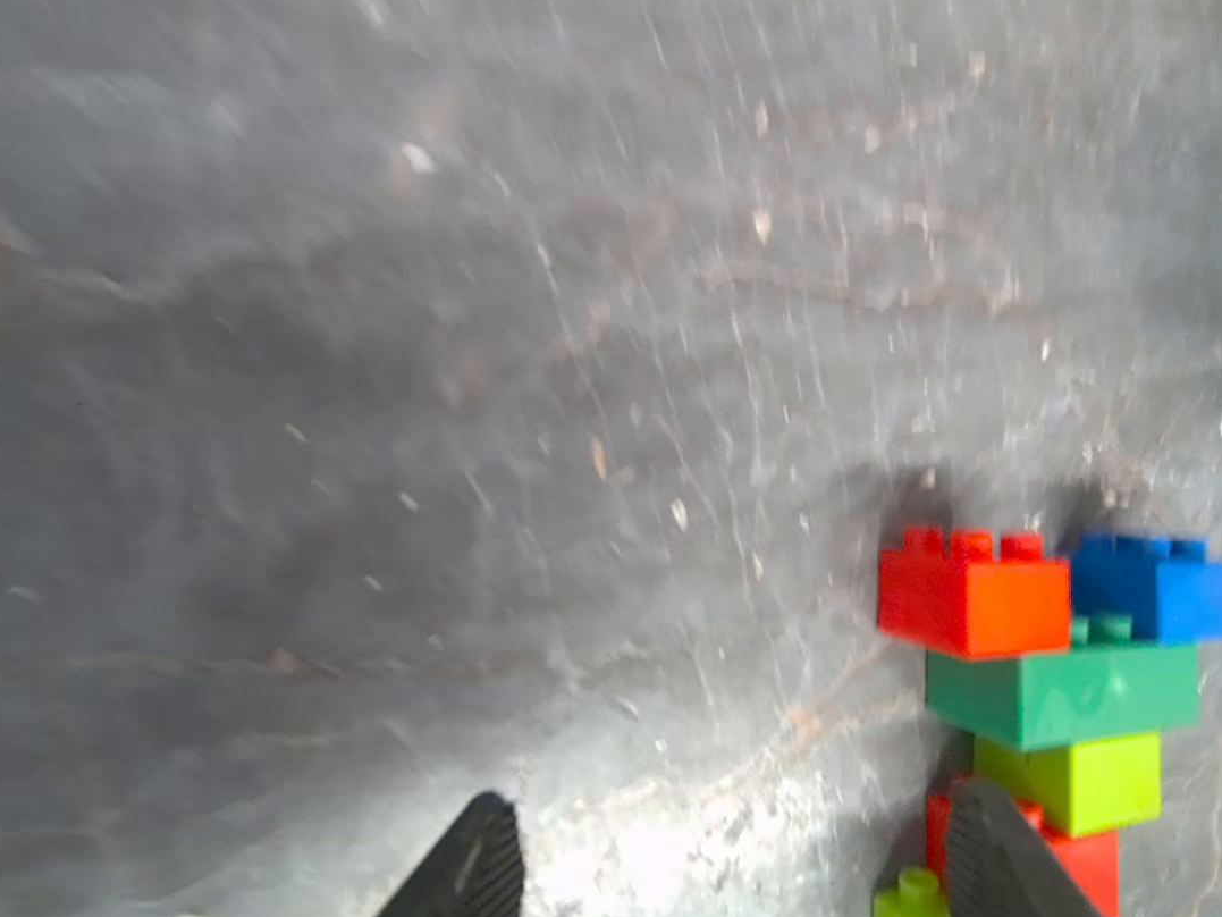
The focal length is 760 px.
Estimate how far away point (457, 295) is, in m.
0.15
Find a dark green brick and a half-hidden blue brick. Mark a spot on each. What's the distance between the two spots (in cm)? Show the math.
Dark green brick: pixel (1109, 690), depth ≈ 18.1 cm
Half-hidden blue brick: pixel (1154, 581), depth ≈ 19.4 cm
Gap across the image ≈ 2.8 cm
Depth gap = 19.4 - 18.1 = 1.3 cm
Total distance = √(gap across the image² + depth gap²) = √(2.8² + 1.3²) = 3.1 cm
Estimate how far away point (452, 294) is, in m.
0.15
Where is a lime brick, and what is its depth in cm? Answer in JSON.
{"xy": [1094, 784], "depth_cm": 17.7}
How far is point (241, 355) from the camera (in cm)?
13.6
